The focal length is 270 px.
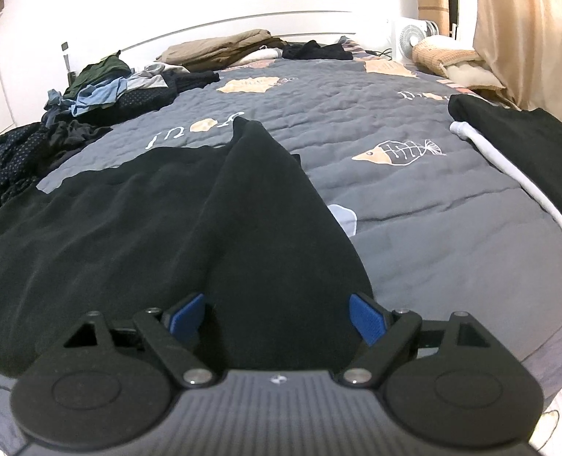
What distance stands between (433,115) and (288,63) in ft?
2.912

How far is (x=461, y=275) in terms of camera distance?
17.4cm

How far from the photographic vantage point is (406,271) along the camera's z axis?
0.188 m

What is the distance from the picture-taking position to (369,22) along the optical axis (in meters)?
1.433

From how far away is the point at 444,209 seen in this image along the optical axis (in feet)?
0.764

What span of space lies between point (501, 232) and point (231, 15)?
1.827 metres

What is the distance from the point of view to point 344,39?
4.710ft

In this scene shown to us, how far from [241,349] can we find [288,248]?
7.1 centimetres

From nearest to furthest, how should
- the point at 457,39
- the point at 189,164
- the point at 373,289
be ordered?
1. the point at 373,289
2. the point at 189,164
3. the point at 457,39

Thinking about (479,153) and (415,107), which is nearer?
(479,153)

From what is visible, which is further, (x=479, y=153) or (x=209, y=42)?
(x=209, y=42)

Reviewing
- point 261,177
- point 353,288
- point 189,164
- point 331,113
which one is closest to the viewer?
point 353,288

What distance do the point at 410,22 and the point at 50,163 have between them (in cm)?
199.8

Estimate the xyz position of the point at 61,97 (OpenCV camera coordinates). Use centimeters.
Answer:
(-79.0, -47.7, 65.5)

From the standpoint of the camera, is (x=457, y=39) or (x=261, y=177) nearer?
(x=261, y=177)

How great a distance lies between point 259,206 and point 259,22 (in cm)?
174.9

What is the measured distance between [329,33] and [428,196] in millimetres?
1760

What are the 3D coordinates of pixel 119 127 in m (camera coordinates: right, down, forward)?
(-0.451, -0.284, 0.628)

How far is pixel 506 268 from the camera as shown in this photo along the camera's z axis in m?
0.168

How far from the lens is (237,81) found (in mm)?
868

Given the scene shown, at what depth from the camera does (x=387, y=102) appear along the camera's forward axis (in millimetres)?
500

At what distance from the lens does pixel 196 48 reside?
1177mm

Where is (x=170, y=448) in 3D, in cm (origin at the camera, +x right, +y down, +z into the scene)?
(-2.0, 4.0, 3.4)
